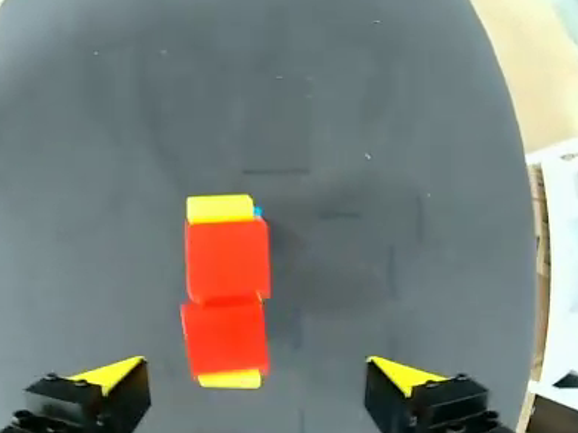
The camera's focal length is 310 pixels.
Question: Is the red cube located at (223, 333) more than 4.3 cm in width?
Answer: no

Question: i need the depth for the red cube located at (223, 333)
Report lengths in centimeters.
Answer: 11.3 cm

